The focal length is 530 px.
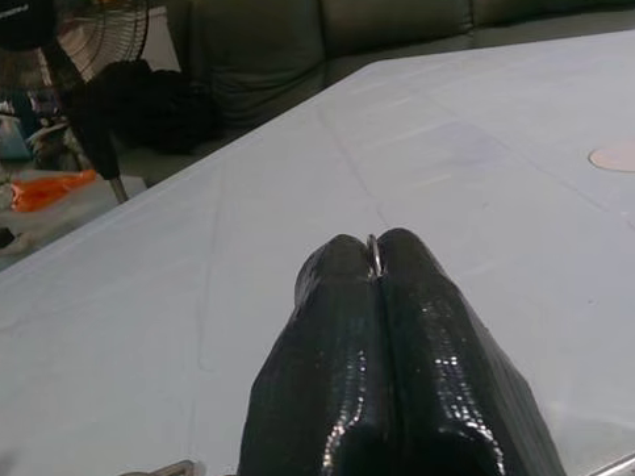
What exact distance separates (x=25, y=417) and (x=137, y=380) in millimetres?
52

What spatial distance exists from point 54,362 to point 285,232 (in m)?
0.154

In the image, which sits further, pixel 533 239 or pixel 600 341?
pixel 533 239

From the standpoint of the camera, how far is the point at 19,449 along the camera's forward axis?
22.9 centimetres

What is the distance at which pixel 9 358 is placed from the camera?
0.961 ft

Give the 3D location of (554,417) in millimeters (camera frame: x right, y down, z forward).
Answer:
(80, 61, 179)

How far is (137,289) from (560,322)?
0.783ft

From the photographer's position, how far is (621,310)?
215 mm

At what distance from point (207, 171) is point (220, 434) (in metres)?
0.341

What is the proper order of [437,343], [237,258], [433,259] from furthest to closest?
[237,258], [433,259], [437,343]

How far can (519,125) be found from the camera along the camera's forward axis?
43.2cm

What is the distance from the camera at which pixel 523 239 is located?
0.279m

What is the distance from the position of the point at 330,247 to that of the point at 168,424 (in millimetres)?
161

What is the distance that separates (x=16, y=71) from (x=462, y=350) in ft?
3.728

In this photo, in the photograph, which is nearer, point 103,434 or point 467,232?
point 103,434

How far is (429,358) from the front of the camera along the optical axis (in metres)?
0.063

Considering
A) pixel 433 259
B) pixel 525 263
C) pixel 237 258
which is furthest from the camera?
pixel 237 258

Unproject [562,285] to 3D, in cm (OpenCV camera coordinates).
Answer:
(11.0, 2.2, 23.8)

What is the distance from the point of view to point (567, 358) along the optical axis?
0.200 m

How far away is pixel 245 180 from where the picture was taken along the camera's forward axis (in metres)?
0.465

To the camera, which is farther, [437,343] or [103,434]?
[103,434]

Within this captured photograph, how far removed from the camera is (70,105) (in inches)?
42.08

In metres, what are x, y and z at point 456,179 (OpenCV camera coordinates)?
(0.097, -0.041, 0.367)
